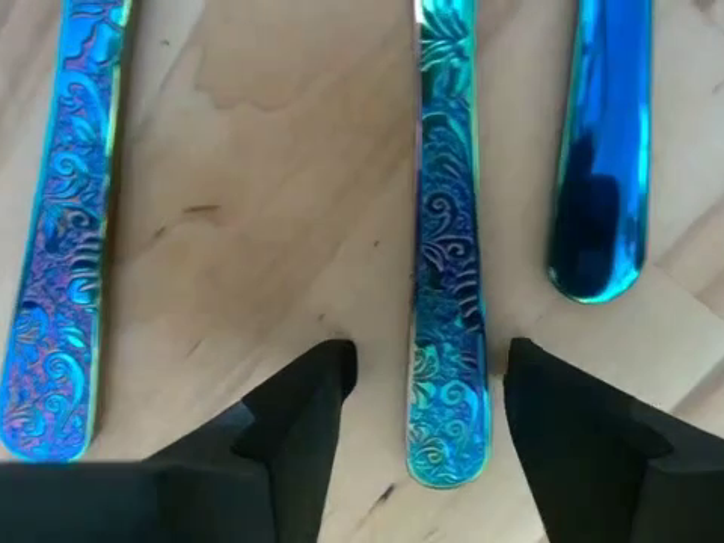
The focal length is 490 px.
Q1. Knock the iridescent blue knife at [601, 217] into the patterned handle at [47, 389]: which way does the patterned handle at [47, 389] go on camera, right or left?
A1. Left.

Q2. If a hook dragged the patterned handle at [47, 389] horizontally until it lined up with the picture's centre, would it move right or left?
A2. Right.

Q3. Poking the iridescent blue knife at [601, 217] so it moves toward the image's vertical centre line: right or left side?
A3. Right.

